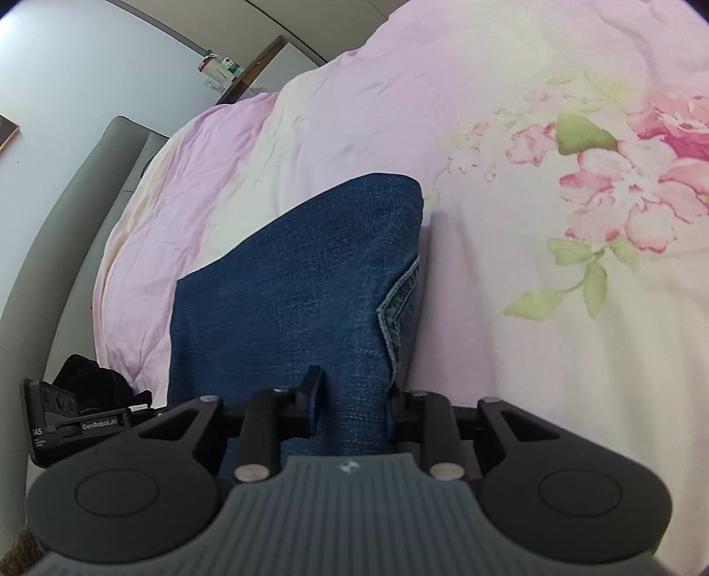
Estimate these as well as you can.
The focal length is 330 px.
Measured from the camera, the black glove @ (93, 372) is 0.472 meters away.
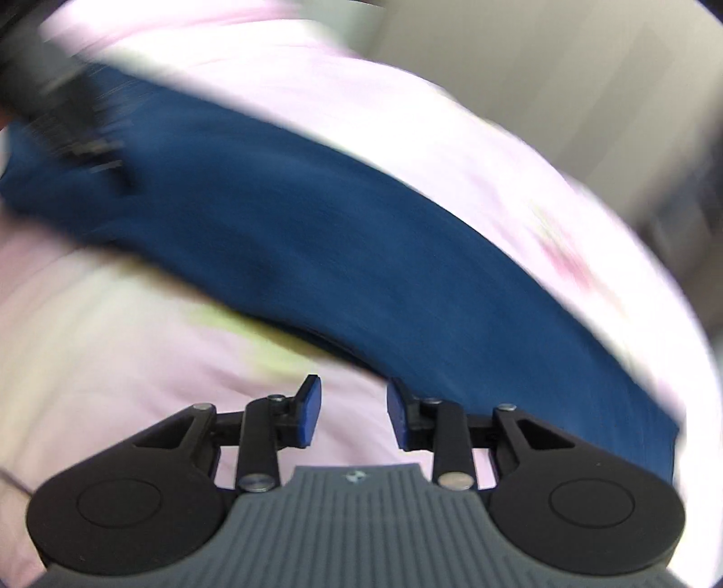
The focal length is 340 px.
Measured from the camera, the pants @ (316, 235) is 0.246 meters away.
